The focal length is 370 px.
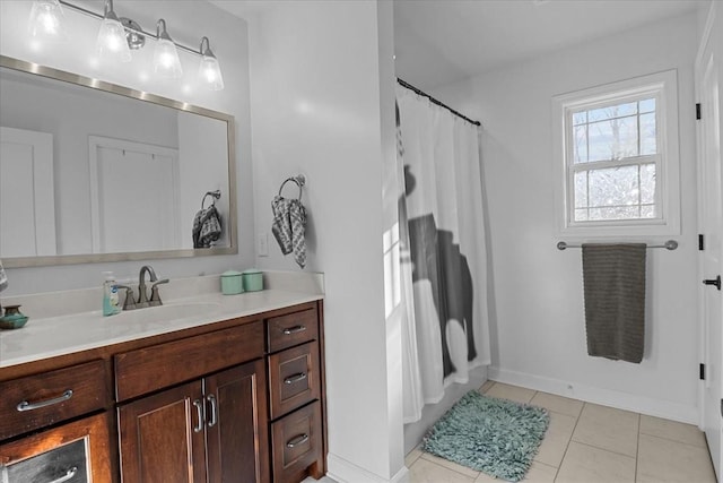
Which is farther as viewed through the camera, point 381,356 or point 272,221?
point 272,221

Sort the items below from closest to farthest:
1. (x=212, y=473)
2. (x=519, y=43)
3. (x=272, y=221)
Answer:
1. (x=212, y=473)
2. (x=272, y=221)
3. (x=519, y=43)

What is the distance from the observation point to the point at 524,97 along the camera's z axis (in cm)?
285

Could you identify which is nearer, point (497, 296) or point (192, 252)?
point (192, 252)

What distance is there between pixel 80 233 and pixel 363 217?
124cm

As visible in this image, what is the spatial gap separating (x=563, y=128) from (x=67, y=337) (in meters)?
3.06

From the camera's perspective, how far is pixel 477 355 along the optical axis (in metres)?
2.69

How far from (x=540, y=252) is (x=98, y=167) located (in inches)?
111

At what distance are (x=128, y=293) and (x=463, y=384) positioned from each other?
2161 millimetres

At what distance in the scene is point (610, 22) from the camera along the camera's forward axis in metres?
2.35

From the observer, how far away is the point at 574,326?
2713mm

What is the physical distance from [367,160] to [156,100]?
1.11 meters

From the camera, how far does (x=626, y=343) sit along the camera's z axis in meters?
2.42

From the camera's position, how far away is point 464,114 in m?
3.13

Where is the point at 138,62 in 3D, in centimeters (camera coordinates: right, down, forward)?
(-108, -86, 180)

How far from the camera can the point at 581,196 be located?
272cm

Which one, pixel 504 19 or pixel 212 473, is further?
pixel 504 19

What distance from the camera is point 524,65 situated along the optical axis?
2848mm

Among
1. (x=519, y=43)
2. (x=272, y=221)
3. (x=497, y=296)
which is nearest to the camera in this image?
(x=272, y=221)

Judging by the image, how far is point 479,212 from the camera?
2842mm

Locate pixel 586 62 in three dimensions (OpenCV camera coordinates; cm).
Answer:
(157, -124, 261)

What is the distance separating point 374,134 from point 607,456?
208cm

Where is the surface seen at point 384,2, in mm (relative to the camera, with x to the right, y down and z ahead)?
(106, -1089, 1708)
